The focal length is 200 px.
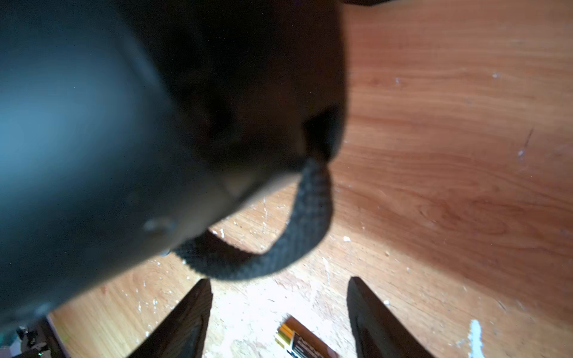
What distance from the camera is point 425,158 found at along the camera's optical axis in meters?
0.150

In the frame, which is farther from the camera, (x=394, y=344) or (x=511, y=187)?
(x=511, y=187)

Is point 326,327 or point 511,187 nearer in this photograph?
point 511,187

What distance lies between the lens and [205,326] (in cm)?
8.7

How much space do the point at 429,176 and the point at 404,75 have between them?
7.9 cm

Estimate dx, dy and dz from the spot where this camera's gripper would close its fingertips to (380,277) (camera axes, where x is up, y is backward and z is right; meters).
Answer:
(-0.022, -0.055, 0.074)

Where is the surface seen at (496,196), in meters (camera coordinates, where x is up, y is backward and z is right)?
(-0.013, -0.130, 0.140)

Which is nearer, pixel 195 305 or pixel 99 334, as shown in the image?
pixel 195 305

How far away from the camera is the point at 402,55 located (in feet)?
0.547

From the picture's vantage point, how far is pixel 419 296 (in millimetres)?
139

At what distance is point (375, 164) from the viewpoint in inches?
6.43

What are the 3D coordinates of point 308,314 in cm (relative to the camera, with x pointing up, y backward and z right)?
(-10.9, -16.9, 2.4)

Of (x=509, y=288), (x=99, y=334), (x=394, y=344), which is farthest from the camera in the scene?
(x=99, y=334)

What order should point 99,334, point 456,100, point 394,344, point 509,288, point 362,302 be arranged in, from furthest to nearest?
point 99,334 > point 456,100 > point 509,288 > point 362,302 > point 394,344

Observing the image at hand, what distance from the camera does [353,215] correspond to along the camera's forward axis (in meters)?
0.165

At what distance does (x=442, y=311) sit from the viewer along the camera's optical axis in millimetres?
133

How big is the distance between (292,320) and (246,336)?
0.050 metres

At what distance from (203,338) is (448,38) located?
240 mm

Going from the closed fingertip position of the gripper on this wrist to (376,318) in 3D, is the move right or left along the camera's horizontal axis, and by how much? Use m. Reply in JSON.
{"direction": "right", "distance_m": 0.033}

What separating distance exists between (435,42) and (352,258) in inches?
6.80

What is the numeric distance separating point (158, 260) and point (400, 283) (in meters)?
0.266

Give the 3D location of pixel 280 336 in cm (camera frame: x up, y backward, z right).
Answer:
(-12.5, -16.7, 0.0)

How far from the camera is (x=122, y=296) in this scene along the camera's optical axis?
274 mm

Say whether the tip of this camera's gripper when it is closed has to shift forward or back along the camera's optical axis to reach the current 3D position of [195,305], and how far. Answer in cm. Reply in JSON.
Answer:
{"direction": "back", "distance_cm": 1.9}

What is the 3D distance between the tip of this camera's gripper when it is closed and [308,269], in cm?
8.6

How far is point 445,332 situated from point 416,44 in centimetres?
19.8

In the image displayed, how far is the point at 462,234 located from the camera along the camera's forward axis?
134 mm
